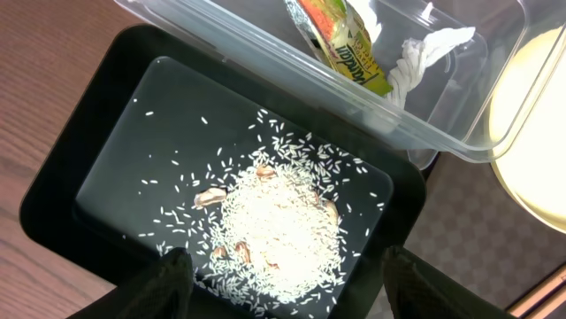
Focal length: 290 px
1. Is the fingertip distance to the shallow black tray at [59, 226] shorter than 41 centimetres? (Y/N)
Y
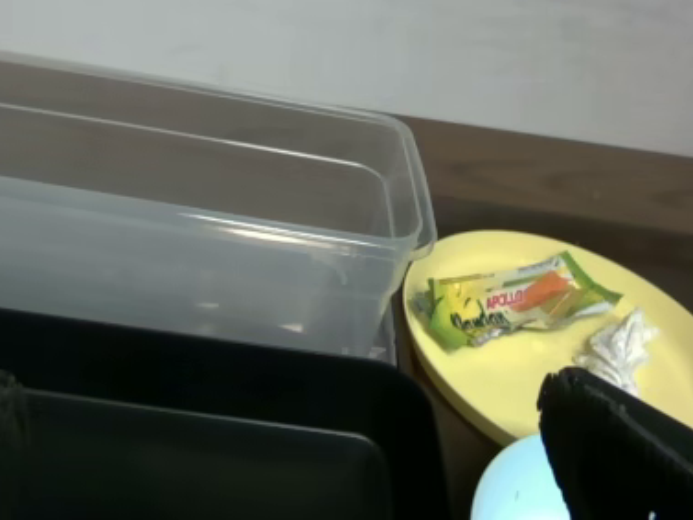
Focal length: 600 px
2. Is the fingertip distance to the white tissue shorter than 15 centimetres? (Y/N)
N
